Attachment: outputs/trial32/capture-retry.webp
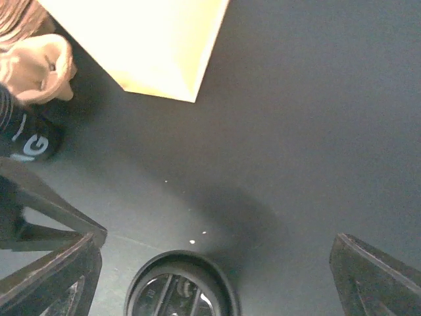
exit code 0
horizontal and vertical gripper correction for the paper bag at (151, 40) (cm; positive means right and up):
[-5.8, 6.7]
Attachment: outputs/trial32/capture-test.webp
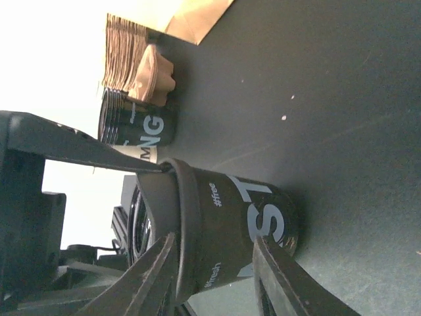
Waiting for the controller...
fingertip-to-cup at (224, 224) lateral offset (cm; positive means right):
0.5
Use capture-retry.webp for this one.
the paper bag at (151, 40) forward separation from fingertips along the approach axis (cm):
18.9
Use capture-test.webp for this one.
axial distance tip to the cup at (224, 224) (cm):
3.6
